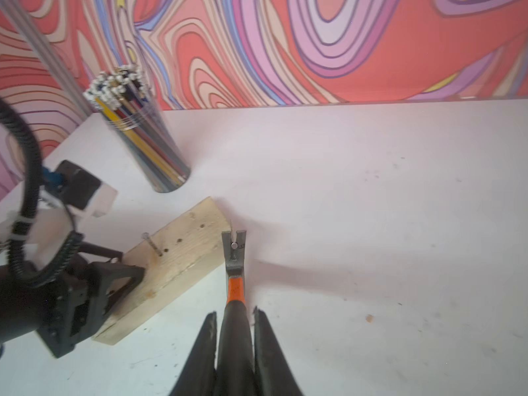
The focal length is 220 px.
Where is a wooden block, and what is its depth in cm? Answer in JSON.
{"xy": [190, 238], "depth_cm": 30.3}
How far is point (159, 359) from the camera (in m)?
0.258
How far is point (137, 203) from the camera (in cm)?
42.6
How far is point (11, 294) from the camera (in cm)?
17.2
